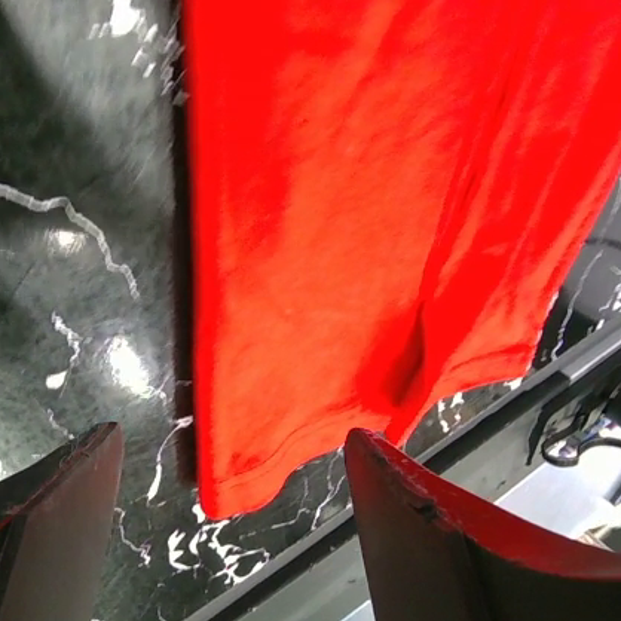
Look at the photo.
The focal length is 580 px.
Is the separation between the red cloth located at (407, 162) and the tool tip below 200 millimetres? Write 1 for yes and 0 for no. 1
